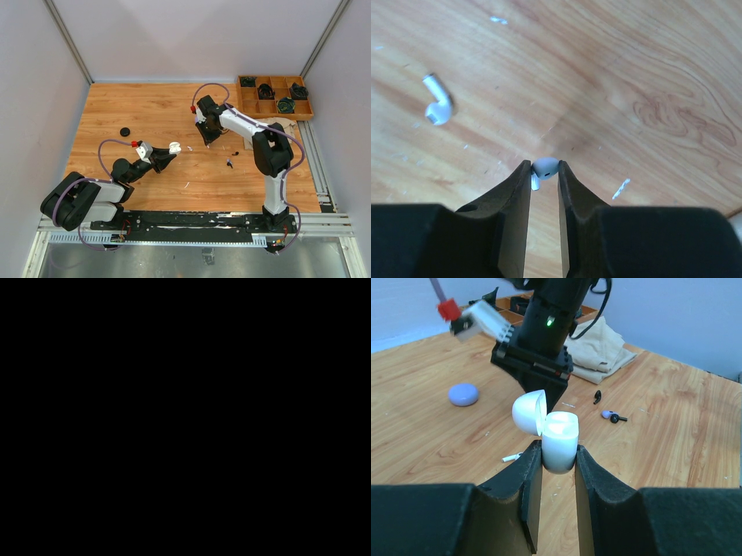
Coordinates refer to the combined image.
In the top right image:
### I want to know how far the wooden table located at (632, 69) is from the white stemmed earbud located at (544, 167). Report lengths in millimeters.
80 mm

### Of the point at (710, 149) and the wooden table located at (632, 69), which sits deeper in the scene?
the point at (710, 149)

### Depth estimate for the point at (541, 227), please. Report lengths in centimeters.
23.0 cm

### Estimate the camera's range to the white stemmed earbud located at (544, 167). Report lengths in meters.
0.136 m

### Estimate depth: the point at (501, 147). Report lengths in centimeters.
17.8 cm

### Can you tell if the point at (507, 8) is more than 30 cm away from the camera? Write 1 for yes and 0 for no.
0

